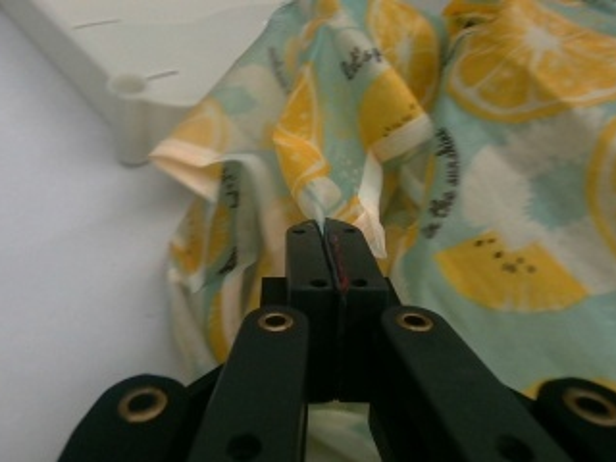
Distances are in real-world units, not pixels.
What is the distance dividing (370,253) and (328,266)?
0.011 meters

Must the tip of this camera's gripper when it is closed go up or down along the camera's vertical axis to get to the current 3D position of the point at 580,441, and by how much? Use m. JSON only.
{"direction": "down", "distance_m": 0.018}

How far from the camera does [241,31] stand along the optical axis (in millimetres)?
286

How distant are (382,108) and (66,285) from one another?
12.8 centimetres

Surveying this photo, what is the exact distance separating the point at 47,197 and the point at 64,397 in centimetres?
8.3

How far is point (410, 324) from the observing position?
0.246 ft

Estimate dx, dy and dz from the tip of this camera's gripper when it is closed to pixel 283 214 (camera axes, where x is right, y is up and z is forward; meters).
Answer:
(-0.009, 0.013, 0.016)

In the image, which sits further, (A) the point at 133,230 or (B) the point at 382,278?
(A) the point at 133,230

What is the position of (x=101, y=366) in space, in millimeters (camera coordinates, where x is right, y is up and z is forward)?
(-66, -43, 128)

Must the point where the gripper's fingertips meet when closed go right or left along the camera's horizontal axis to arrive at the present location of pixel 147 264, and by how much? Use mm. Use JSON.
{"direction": "left", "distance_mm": 63}

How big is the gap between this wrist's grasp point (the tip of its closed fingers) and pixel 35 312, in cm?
9.7

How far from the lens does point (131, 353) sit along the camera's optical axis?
0.438 feet

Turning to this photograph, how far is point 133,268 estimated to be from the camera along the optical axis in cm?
15.3

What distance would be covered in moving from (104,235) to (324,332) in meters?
0.115

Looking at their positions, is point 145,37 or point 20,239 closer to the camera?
point 20,239

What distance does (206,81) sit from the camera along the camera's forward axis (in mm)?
239

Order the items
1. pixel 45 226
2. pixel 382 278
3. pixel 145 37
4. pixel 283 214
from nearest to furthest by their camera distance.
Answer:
pixel 382 278 < pixel 283 214 < pixel 45 226 < pixel 145 37

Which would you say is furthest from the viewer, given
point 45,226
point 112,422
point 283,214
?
point 45,226

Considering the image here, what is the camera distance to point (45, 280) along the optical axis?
0.461 feet

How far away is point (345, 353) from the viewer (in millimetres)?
81

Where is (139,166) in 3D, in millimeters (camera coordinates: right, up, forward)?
(-77, 29, 185)

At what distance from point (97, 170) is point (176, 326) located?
3.37 inches

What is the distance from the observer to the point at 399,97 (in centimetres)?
14.9

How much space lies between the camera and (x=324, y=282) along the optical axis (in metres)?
0.083

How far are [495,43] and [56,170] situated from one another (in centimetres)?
18.5

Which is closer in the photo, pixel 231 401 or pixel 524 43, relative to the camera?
pixel 231 401

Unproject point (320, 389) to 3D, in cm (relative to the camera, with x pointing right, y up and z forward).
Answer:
(0.2, -3.1, 8.3)
